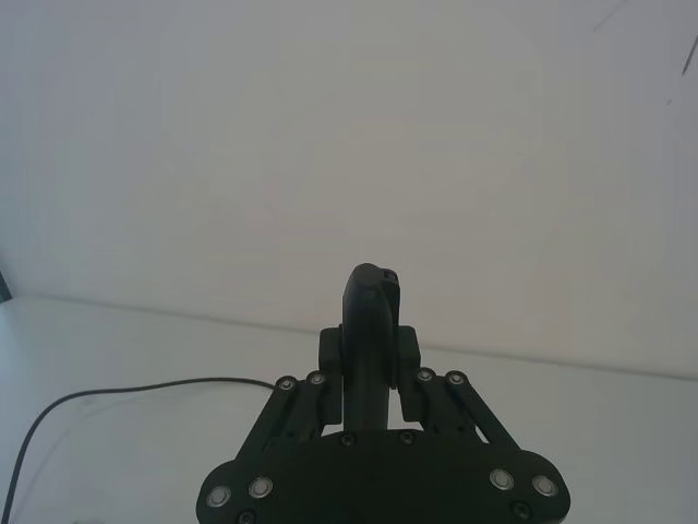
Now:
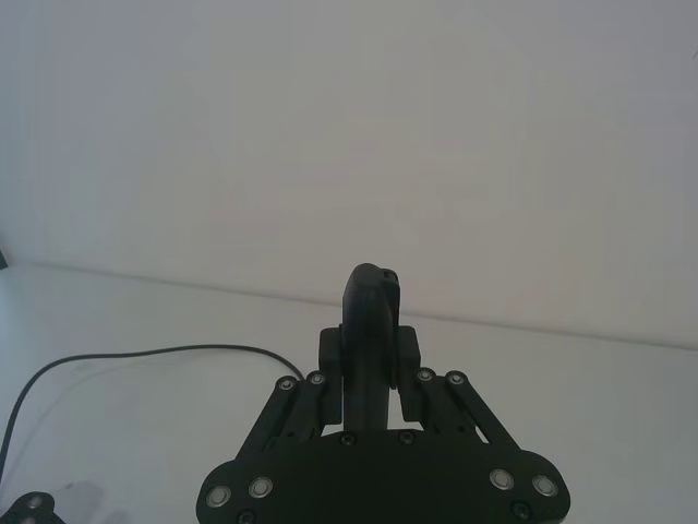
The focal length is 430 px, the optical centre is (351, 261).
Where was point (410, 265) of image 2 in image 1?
[407, 297]
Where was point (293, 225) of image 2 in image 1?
[294, 258]
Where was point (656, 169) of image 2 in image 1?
[639, 206]
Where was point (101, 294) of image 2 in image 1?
[105, 326]
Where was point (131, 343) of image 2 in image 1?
[135, 376]
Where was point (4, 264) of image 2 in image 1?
[9, 296]
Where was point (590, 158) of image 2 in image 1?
[577, 196]
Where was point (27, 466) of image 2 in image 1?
[35, 505]
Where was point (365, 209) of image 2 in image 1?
[363, 243]
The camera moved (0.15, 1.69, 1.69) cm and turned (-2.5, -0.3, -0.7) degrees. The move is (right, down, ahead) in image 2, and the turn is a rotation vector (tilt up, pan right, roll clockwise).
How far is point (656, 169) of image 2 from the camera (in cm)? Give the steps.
Match in image 1: (639, 206)
Lens distortion: small
With the camera's turn undone = (639, 206) rotated by (2.5, 0.3, 0.7) degrees = (645, 190)
Shift in y = 190 - 169 = 21 px
Pixels from centre = 190 - 261 = -71 px
Depth = (focal length × move down - pixels from centre × move ahead) / shift = (430 × 1.69 - (-71) × 1.69) / 21 = (726.7 - (-119.99)) / 21 = 846.69 / 21 = 40.3 cm
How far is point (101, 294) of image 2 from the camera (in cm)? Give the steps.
Match in image 1: (105, 326)
Lens distortion: small
With the camera's turn undone = (105, 326) rotated by (2.5, 0.3, 0.7) degrees = (109, 304)
Shift in y = 304 - 294 = 10 px
Pixels from centre = 304 - 261 = 43 px
Depth = (focal length × move down - pixels from centre × move ahead) / shift = (430 × 1.69 - 43 × 1.69) / 10 = (726.7 - 72.67) / 10 = 654.03 / 10 = 65.4 cm
